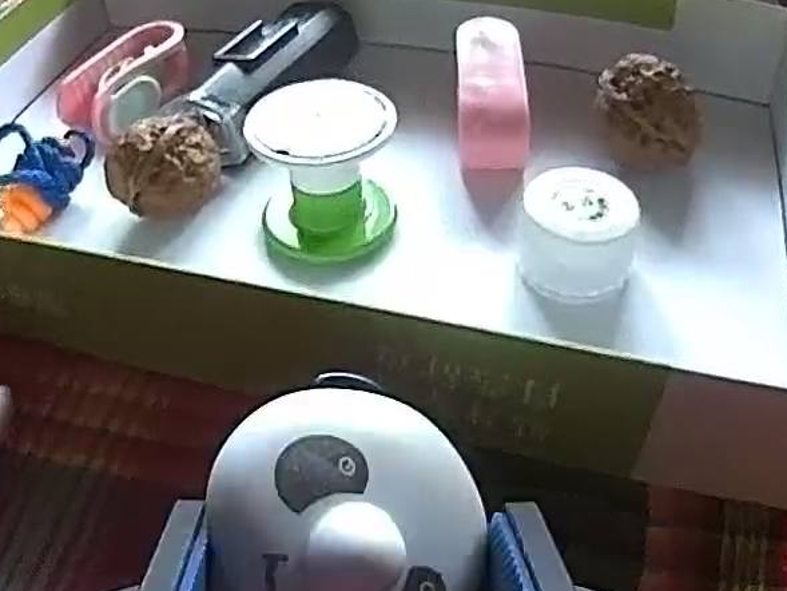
1. Can I get the width of the small white cap seen at (571, 245) (inches)?
Around 1.0 inches.
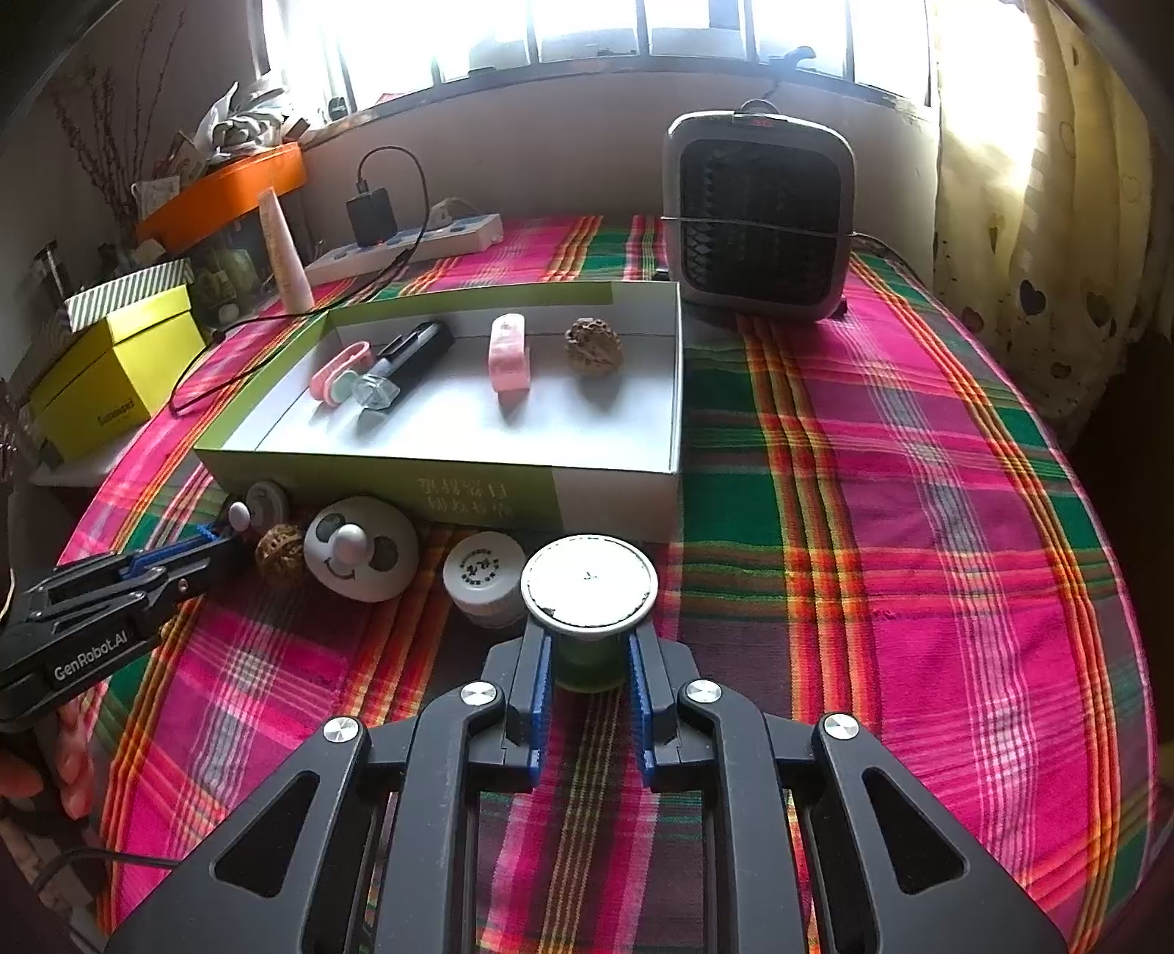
2. Can I get the width of the white lid seen at (588, 584) (inches)?
Around 1.3 inches.
